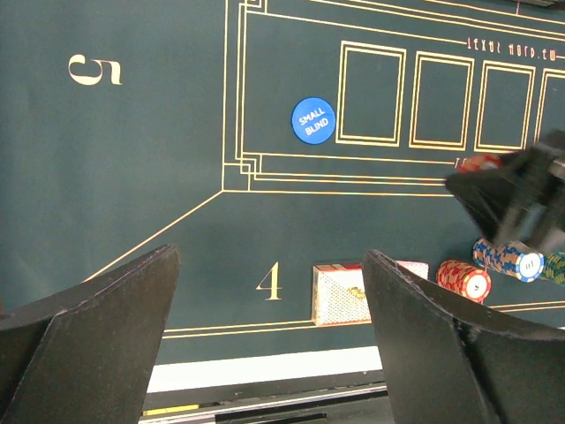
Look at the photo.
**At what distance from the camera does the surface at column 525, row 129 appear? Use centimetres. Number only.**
43.9

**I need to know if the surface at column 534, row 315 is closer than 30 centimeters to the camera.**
Nope.

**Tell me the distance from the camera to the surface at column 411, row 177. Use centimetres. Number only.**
41.1

